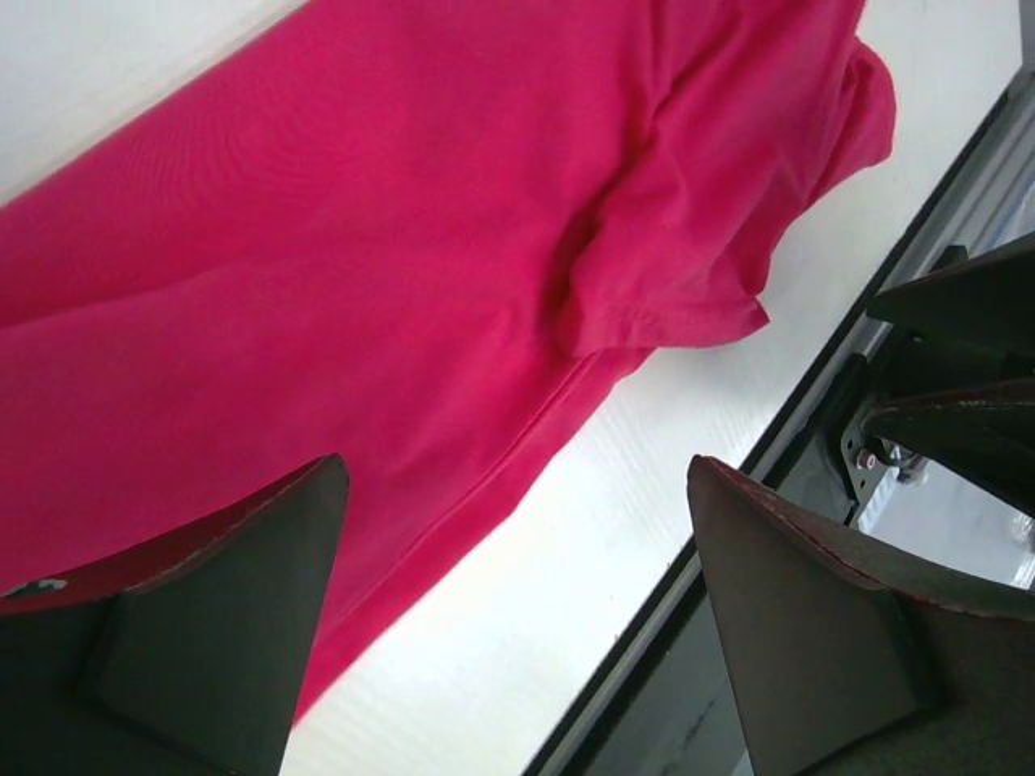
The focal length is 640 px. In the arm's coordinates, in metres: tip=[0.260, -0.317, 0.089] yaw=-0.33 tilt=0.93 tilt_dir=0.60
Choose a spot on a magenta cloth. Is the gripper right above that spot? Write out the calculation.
Magenta cloth: at (393, 243)
Going straight down, the gripper lands at: (397, 426)
Gap right in the image ≈ 0.001 m
Gap up in the image ≈ 0.054 m
Image right, in the arm's axes = (cos(yaw), sin(yaw)) = (cos(-0.33), sin(-0.33)) = (0.946, -0.324)
Image up, in the arm's axes = (-sin(yaw), cos(yaw)) = (0.324, 0.946)
Move = gap right × image right + gap up × image up = 0.001 × (0.946, -0.324) + 0.054 × (0.324, 0.946) = (0.018, 0.051) m
Target = tip + move = (0.260, -0.317) + (0.018, 0.051) = (0.278, -0.266) m
Distance to move = √(0.018² + 0.051²) = 0.054 m
Lined up (within 0.02 m)? 0.054 ≥ 0.02, so no
